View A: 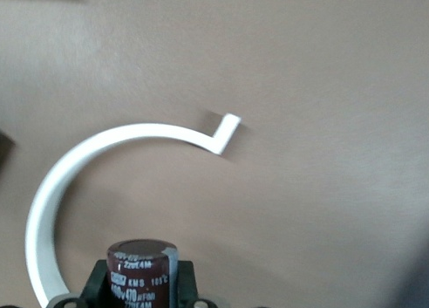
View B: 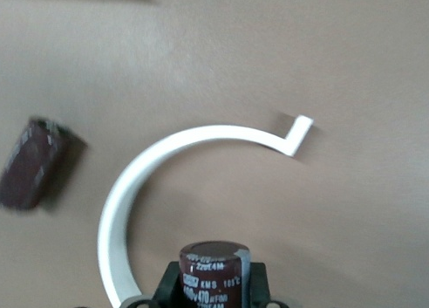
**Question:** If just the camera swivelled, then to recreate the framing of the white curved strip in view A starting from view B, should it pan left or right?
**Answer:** Right.

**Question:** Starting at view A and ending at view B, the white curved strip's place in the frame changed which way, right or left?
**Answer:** Right.

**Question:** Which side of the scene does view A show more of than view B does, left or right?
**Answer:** Right.

